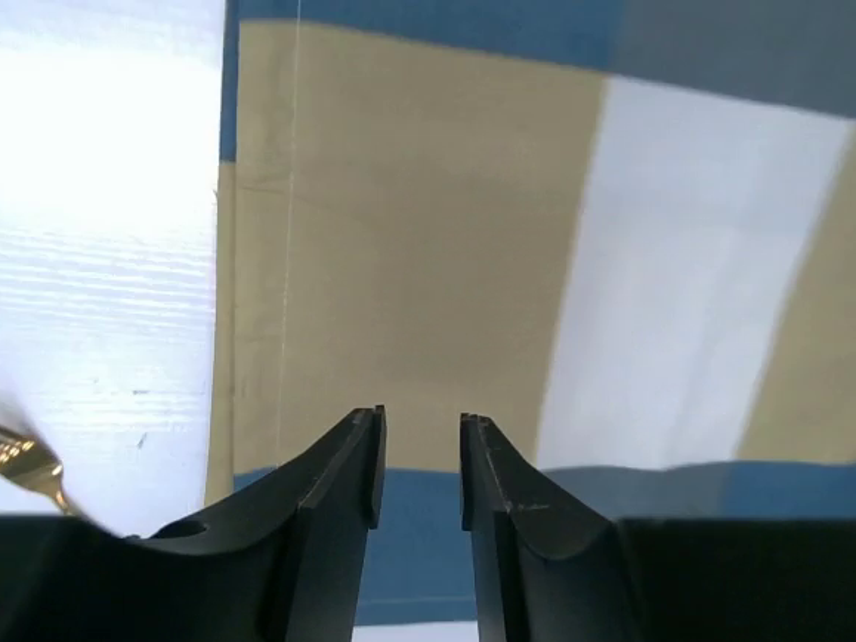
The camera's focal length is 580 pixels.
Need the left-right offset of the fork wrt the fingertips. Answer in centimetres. left 18.5
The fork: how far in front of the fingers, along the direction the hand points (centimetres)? 4.6
